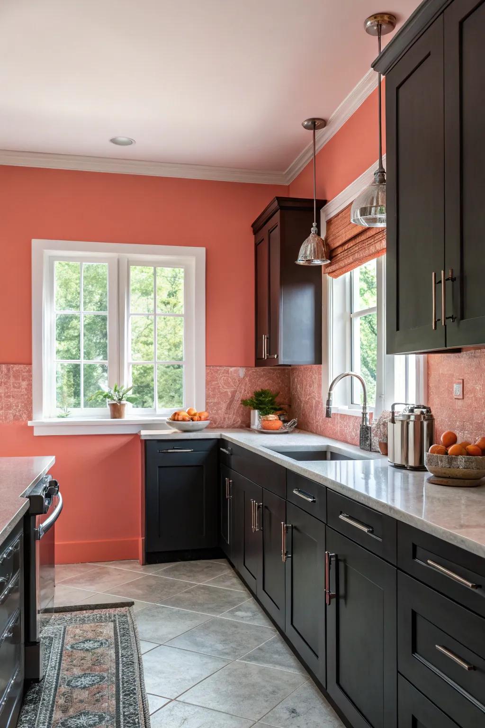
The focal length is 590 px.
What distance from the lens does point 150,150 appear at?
4223 millimetres

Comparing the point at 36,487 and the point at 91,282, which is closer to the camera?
the point at 36,487

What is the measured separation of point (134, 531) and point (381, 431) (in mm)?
2315

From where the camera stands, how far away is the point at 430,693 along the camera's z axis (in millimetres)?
1473

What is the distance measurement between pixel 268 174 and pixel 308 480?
2.99 m

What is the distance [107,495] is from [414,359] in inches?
102

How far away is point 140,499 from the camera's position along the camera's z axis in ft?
14.1

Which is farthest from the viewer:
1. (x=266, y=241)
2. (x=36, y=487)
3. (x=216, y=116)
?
(x=266, y=241)

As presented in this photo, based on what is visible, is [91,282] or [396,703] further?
[91,282]

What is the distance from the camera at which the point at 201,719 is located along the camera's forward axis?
2.21 meters

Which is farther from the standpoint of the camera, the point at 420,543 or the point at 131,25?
the point at 131,25

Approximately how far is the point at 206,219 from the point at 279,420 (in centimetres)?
168

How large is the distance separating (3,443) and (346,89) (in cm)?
323

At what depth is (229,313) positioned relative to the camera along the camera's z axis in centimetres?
463

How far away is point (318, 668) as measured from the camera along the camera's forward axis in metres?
2.30

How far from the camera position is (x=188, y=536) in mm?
4074

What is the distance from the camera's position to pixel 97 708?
2.27 metres

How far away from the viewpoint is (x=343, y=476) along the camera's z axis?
2.19 metres

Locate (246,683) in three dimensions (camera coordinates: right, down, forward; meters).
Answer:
(0.01, 1.34, 2.46)

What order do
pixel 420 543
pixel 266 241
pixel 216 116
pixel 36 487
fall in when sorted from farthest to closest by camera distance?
1. pixel 266 241
2. pixel 216 116
3. pixel 36 487
4. pixel 420 543

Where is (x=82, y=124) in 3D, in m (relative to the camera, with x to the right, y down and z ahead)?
(-1.03, -1.54, 3.77)

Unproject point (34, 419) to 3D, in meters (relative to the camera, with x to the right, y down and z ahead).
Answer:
(-1.49, 0.40, 4.22)

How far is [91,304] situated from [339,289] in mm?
1885
